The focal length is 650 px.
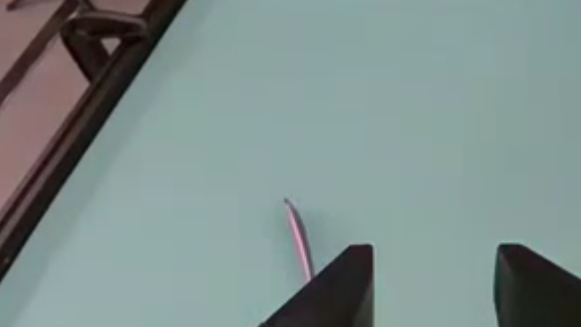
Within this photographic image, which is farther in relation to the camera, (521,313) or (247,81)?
(247,81)

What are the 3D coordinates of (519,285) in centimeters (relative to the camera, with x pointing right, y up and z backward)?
(3.2, -1.7, -8.7)

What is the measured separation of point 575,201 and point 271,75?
240mm

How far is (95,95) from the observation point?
0.509 meters

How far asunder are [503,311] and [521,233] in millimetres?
279

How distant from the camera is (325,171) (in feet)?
1.385

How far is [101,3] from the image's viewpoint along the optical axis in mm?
2173

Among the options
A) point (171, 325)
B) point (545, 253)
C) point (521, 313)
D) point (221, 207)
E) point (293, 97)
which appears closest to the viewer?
point (521, 313)

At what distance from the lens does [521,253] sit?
0.098 m

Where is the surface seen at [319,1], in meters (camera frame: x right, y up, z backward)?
(0.025, 0.134, -0.536)

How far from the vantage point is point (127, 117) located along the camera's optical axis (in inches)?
19.76

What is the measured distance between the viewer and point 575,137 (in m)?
0.386

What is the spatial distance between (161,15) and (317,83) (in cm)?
16.3

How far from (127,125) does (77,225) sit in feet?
0.285

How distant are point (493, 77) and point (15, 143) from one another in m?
1.659

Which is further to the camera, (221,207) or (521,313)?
(221,207)

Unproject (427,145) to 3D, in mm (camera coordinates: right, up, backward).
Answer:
(90, 12, -414)

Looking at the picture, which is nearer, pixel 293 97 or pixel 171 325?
pixel 171 325

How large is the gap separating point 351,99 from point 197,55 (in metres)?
0.143

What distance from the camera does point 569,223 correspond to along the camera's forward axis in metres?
0.351

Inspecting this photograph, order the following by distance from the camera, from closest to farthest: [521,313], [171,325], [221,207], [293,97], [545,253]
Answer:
[521,313] → [545,253] → [171,325] → [221,207] → [293,97]

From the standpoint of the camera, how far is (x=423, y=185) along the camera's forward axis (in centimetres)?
39.5

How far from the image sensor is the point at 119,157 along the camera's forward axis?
0.477m
